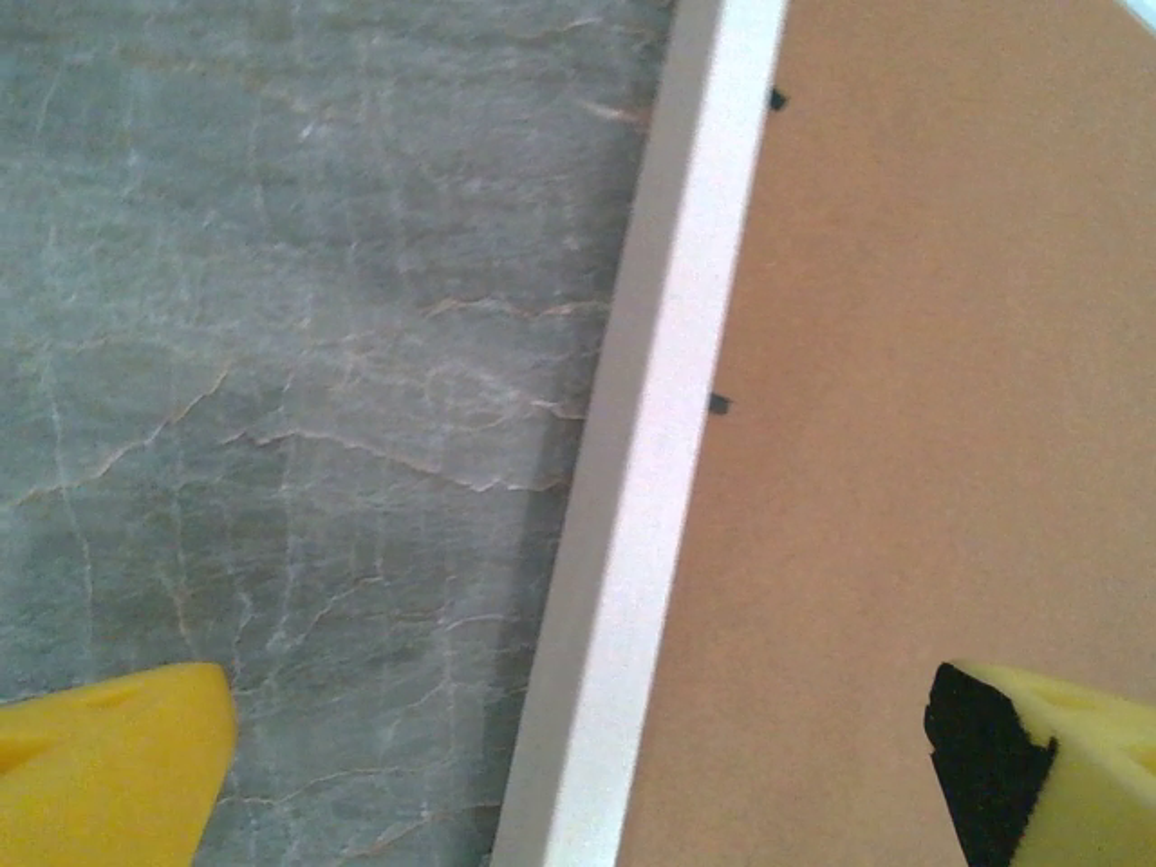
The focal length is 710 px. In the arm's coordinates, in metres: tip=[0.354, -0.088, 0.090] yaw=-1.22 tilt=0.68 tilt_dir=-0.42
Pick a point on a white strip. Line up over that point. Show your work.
White strip: at (564, 813)
Going straight down, the gripper lands at: (415, 595)
Offset right in the picture ~ 0.024 m
Offset up in the picture ~ -0.044 m
Picture right, in the arm's axes = (cos(yaw), sin(yaw)) = (cos(-1.22), sin(-1.22)) = (0.344, -0.939)
Picture up, in the arm's axes = (-sin(yaw), cos(yaw)) = (0.939, 0.344)
Move = offset right * picture right + offset up * picture up = 0.024 * (0.344, -0.939) + (-0.044) * (0.939, 0.344) = (-0.033, -0.038) m
Target = tip + move = (0.354, -0.088) + (-0.033, -0.038) = (0.321, -0.126) m
Length of the move = sqrt((-0.033)**2 + (-0.038)**2) = 0.050 m
Already lined up (within 0.02 m)? 0.050 >= 0.02, so no
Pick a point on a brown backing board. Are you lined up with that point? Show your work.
Brown backing board: at (925, 488)
Going straight down, the gripper lands at: (415, 595)
Offset right in the picture ~ 0.156 m
Offset up in the picture ~ 0.019 m
Picture right, in the arm's axes = (cos(yaw), sin(yaw)) = (cos(-1.22), sin(-1.22)) = (0.344, -0.939)
Picture up, in the arm's axes = (-sin(yaw), cos(yaw)) = (0.939, 0.344)
Move = offset right * picture right + offset up * picture up = 0.156 * (0.344, -0.939) + 0.019 * (0.939, 0.344) = (0.072, -0.140) m
Target = tip + move = (0.354, -0.088) + (0.072, -0.140) = (0.426, -0.228) m
Length of the move = sqrt(0.072**2 + (-0.140)**2) = 0.157 m
Lined up (within 0.02 m)? 0.157 >= 0.02, so no
